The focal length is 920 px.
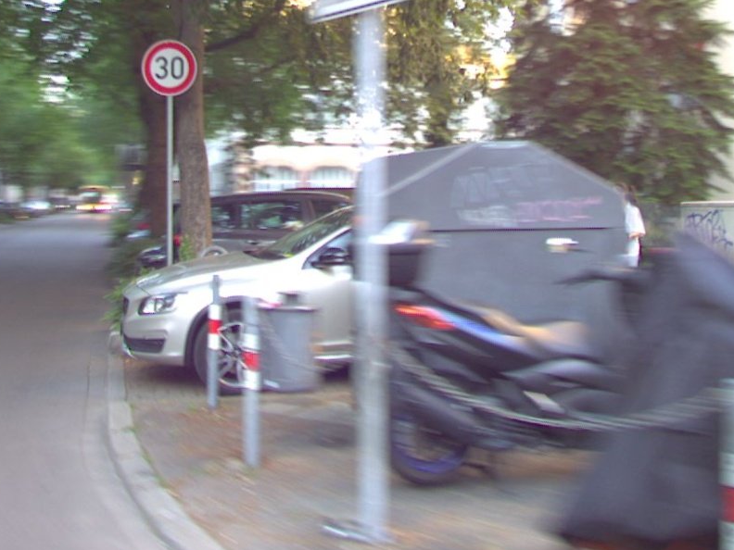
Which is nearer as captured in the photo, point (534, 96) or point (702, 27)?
point (702, 27)

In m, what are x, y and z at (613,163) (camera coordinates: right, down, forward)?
(5.29, -2.38, 20.32)

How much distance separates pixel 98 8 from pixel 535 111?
1006 cm

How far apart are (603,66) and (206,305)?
1415 cm

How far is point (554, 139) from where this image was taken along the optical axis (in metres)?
19.6

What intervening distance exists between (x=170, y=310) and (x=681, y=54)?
17435 mm

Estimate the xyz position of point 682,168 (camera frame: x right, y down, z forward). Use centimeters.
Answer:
(644, -215, 1939)

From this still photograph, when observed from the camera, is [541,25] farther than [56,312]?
Yes

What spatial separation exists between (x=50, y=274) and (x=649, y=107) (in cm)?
1376

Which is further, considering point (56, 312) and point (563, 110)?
point (563, 110)

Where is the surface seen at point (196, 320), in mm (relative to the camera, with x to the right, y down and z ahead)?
(-1348, 341, 7227)

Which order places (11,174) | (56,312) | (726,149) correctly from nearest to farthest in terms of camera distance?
1. (56,312)
2. (726,149)
3. (11,174)

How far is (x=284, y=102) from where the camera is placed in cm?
2628

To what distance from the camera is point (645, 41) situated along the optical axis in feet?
67.1

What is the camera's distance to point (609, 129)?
62.2 feet

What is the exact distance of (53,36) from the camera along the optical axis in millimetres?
24100

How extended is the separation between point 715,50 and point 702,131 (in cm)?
557

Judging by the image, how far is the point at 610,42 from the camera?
63.3 feet

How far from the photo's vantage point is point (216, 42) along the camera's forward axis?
21.1 m

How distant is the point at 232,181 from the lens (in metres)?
52.4

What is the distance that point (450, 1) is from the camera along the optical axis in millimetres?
11603

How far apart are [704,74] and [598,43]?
2454 mm

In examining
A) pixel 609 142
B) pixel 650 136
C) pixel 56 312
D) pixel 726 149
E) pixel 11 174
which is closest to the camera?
pixel 56 312
